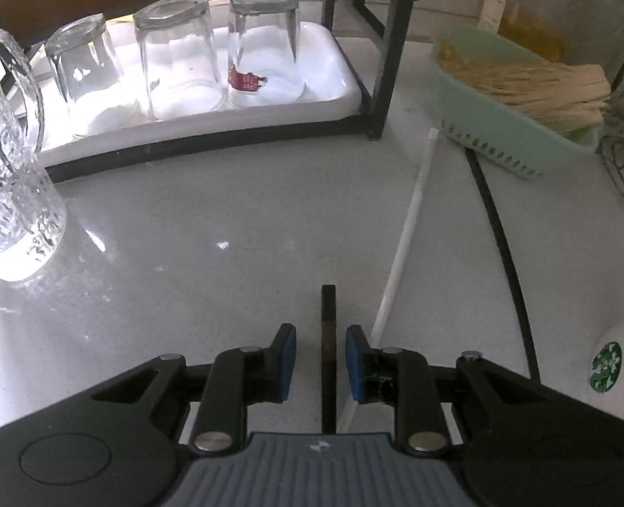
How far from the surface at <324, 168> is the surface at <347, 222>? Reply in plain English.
It comes to 1.8 in.
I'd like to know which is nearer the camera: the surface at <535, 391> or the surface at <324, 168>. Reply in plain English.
That would be the surface at <535, 391>.
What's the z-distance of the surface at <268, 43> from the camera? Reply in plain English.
8.9 in from the camera.
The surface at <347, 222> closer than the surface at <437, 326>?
no
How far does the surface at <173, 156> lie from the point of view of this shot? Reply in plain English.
Its depth is about 9.3 in.
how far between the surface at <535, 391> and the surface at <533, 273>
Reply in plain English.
About 6.5 in, straight-line.
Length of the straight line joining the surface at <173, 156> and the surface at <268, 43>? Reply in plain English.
Around 4.1 in, point to point.
